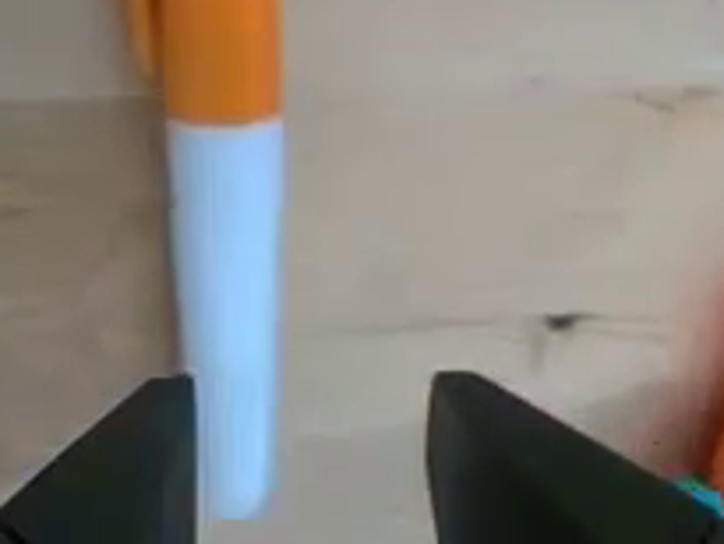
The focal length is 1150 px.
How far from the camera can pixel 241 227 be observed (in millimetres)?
121

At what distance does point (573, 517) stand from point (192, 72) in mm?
59

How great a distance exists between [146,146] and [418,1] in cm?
3.7

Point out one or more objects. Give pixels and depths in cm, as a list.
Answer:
- orange cap (213, 104): 11.4 cm

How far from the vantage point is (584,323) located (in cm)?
16.8

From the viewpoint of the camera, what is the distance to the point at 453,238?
150 millimetres

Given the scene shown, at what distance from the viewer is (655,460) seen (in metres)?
0.19

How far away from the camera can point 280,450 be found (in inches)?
5.80

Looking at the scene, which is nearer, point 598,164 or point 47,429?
point 47,429

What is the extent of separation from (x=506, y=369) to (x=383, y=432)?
2.0 centimetres

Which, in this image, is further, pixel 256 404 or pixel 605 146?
pixel 605 146

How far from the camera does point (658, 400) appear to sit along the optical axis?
7.19 inches

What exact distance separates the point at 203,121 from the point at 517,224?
0.05 metres

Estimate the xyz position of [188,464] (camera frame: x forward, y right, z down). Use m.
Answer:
(0.088, -0.014, 0.015)

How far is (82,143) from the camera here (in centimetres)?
11.8

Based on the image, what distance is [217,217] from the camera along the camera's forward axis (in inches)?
4.72

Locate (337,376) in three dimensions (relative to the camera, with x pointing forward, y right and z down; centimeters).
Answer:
(14.8, -0.4, 1.3)
